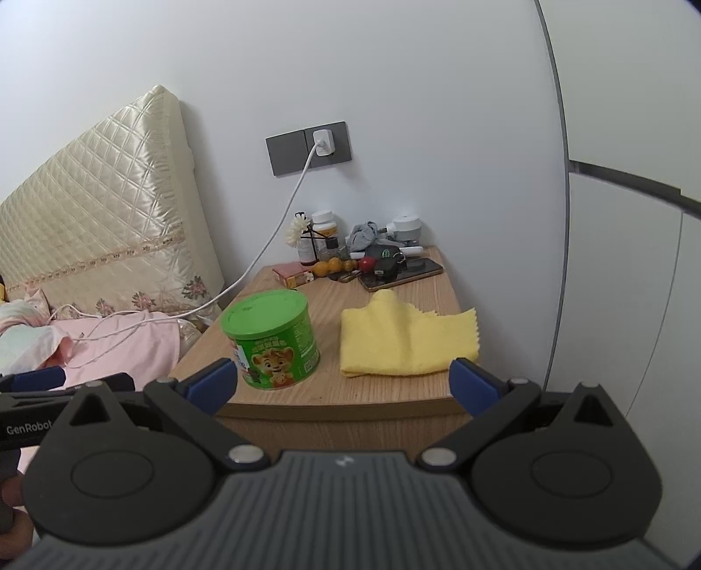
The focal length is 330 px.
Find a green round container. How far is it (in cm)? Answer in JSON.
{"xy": [268, 327], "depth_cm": 32.0}
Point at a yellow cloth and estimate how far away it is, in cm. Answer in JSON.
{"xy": [385, 337], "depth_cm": 36.1}
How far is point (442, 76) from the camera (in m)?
0.53
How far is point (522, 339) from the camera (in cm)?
73.2
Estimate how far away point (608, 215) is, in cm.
42.9
